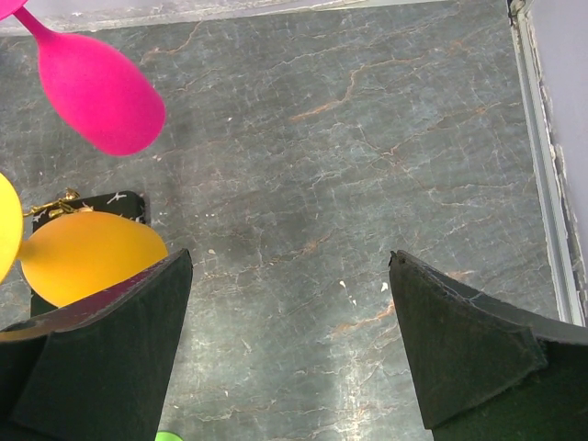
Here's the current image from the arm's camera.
For this image, determine the depth of the surface at (x=377, y=325). Give it in m. Answer in a sentence. -> I'd say 0.399m.
If I'm looking through this camera, how far away is the surface at (x=416, y=183)? Give it in m. Tell me briefly. -> Estimated at 0.430m.
Depth order question: does the surface at (x=50, y=396) come after the surface at (x=272, y=369) going away from the camera? -> no
Could you estimate how far the surface at (x=468, y=16) is from the camera? Give it in m. Tell me briefly. -> Estimated at 0.472m.
What's the spatial distance between the surface at (x=468, y=16) and the surface at (x=280, y=296)? Give it in m. Answer in a sentence. -> It's about 0.439m.
Where along the depth axis is the surface at (x=378, y=246), counting from the camera? Give it in m. Answer in a sentence. -> I'd estimate 0.418m.
Depth estimate for the surface at (x=280, y=296), please. Give it in m. Tell me briefly. -> 0.416m.
Measure the straight-line distance from the surface at (x=377, y=325) to the surface at (x=378, y=246). Give it in m. Tell me briefly. -> Close to 0.089m.
